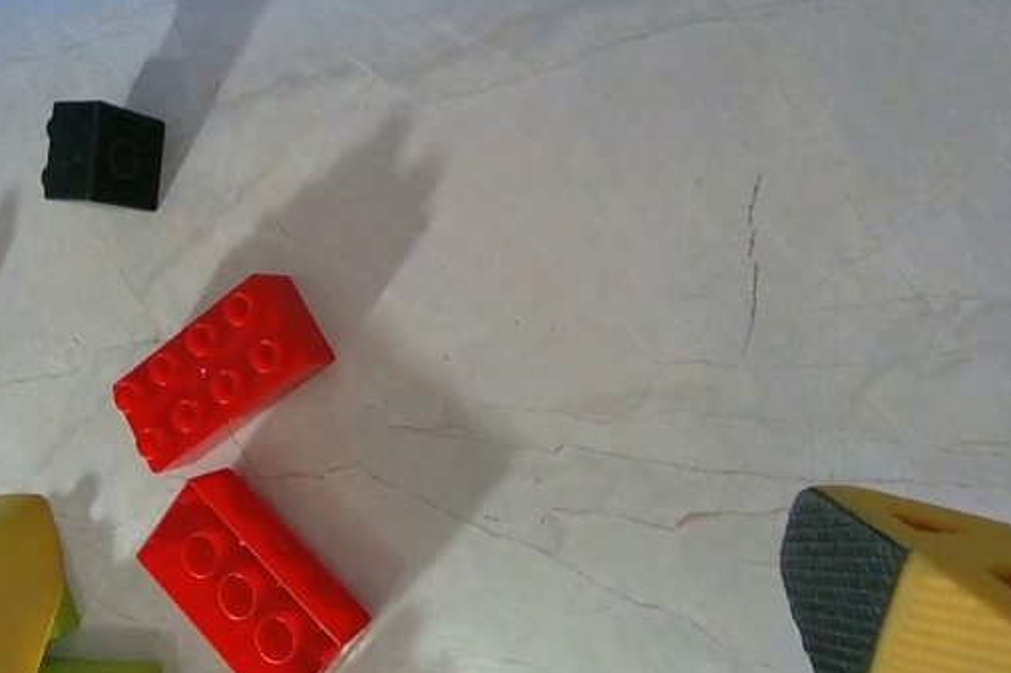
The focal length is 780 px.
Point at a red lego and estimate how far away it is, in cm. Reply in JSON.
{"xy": [257, 345], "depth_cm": 22.2}
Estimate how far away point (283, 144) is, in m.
0.251
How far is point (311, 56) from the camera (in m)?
0.250
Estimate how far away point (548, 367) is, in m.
0.214
